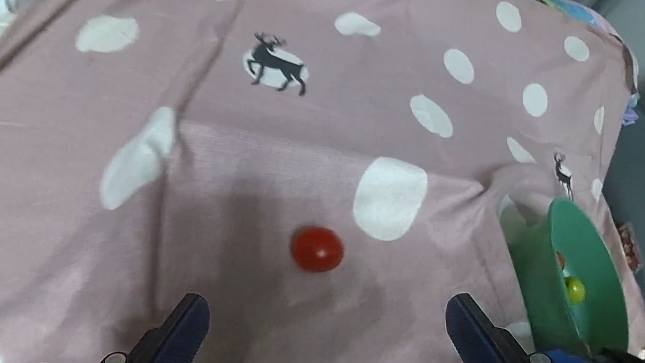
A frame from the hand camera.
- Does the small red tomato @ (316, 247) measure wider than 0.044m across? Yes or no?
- No.
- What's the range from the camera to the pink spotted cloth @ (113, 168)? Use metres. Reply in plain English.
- The depth is 0.164m.
